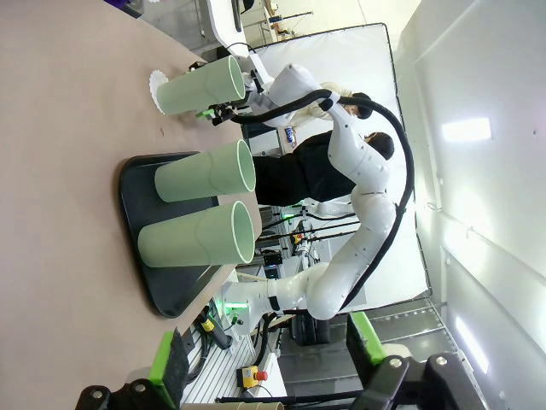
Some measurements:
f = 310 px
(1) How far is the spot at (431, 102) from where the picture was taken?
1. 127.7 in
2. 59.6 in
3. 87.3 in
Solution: 1. 127.7 in
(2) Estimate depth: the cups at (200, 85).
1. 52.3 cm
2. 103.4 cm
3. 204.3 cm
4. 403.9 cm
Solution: 1. 52.3 cm
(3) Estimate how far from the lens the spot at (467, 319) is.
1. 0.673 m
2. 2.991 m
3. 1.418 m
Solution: 2. 2.991 m
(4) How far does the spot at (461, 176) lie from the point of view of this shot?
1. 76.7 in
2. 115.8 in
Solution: 2. 115.8 in
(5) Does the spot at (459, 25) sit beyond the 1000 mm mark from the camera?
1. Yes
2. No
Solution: 1. Yes
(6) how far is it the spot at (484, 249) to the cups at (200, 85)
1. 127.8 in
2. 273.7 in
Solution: 1. 127.8 in
